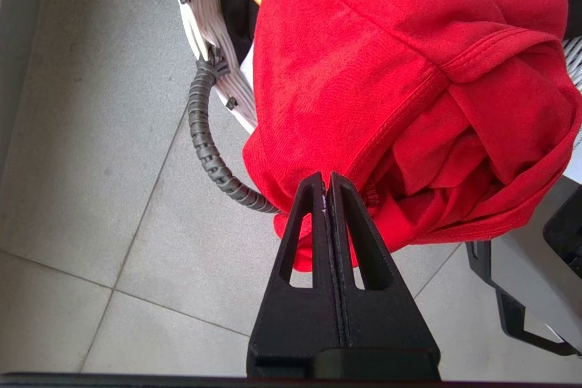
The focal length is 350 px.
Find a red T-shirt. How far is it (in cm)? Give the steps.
Pixel: (379, 102)
Endpoints: (257, 126), (580, 126)
Apparent size = 580 - 257 = 323 px
True size ≈ 17.5 cm
Distance from the camera = focal length * true size / apparent size = 350 * 17.5 / 323 = 19.0 cm
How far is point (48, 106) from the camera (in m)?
0.561
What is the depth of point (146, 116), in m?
0.582
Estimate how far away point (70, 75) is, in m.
0.547
